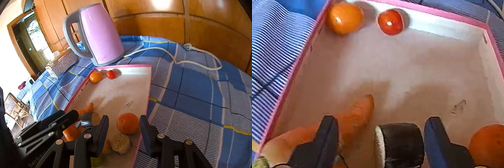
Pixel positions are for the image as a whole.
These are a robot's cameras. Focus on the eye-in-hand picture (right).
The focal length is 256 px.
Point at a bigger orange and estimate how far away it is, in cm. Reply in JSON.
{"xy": [490, 146], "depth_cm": 16.4}
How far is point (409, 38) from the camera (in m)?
0.28
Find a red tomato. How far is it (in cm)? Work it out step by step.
Location: (391, 22)
Edge pixels: (386, 10), (396, 34)
Size in pixels = √((396 - 386)² + (34 - 10)²) = 26 px
Actual size ≈ 2.8 cm
Depth = focal length × actual size / size in pixels = 256 × 2.8 / 26 = 27.6 cm
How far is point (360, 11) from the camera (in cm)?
25.9
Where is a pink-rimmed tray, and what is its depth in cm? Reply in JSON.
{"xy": [295, 82], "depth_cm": 18.6}
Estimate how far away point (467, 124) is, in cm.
21.2
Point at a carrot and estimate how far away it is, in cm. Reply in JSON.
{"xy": [355, 119], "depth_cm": 17.4}
